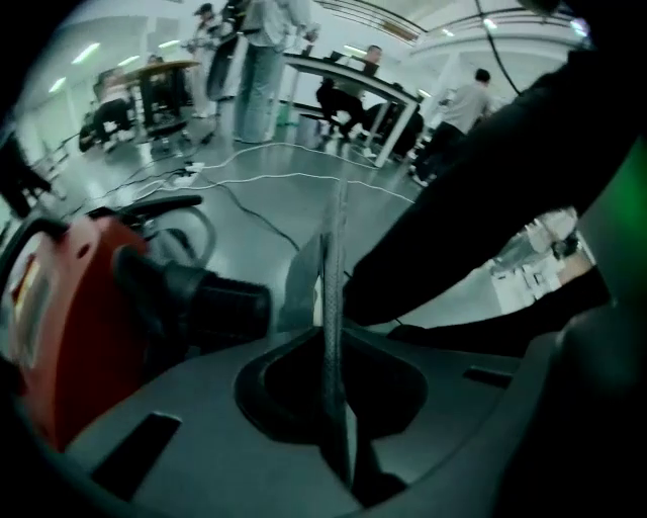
Q: Identify whichever of the surface at (191, 247) and the surface at (232, 147) lies farther from the camera.
A: The surface at (232, 147).
Q: Compare the depth of the surface at (262, 273) and the surface at (251, 166). Which is farther?
A: The surface at (251, 166).
Q: How far away from the viewer does the surface at (228, 184) sit? Roughly is fine.
A: 28 inches.
